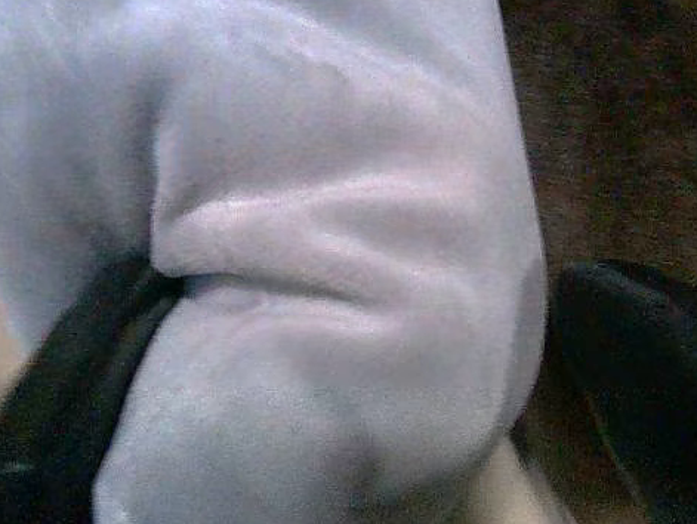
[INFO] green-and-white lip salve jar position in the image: Not visible
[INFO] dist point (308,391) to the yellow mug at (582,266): No yellow mug visible
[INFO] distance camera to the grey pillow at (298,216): 7.8 cm
